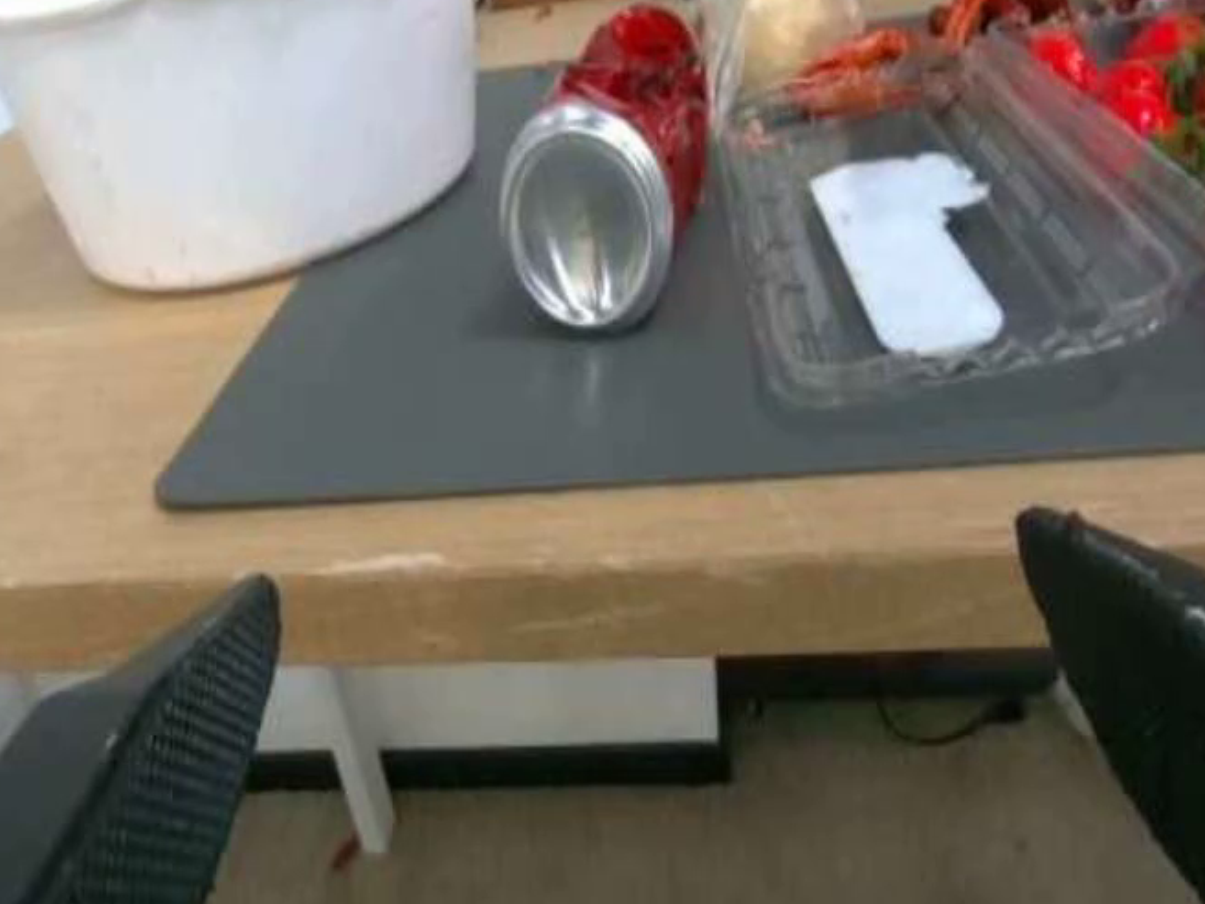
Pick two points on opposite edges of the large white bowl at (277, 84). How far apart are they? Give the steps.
Actual size ≈ 18.7 cm
Edge pixels: (30, 151), (474, 32)
Apparent size = √((474 − 30)² + (151 − 32)²) = 460 px
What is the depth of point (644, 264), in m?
0.278
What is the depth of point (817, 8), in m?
0.418
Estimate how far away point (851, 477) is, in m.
0.224
